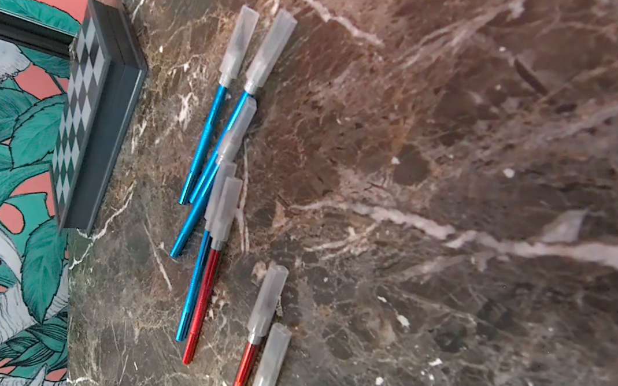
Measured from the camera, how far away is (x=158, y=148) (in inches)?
14.30

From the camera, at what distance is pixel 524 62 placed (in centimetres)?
14.9

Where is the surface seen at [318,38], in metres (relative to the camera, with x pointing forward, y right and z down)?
(0.223, 0.004, -0.077)

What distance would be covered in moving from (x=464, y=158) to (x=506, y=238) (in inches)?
1.27

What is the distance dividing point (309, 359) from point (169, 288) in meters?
0.173

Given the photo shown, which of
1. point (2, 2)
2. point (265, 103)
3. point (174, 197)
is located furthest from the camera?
point (2, 2)

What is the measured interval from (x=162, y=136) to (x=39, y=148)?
0.422 m

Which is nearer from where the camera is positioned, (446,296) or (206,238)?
(446,296)

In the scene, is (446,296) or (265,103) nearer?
(446,296)

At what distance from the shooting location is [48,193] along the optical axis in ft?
2.049

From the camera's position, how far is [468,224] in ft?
0.505

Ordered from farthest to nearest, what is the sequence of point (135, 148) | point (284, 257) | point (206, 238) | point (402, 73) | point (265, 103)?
point (135, 148), point (206, 238), point (265, 103), point (284, 257), point (402, 73)

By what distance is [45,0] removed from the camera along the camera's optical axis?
591mm

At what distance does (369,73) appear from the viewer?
0.196 m

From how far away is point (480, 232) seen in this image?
0.494ft

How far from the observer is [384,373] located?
6.67 inches

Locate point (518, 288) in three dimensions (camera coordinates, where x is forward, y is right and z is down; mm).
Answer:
(139, 71, 31)

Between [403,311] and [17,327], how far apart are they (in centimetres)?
65.3

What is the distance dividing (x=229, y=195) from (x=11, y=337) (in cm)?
54.8

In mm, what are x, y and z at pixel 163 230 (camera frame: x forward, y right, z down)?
(339, -133, 33)

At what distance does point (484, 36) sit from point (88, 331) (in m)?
0.535

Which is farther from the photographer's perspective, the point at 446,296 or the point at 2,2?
the point at 2,2

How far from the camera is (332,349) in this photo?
0.629ft
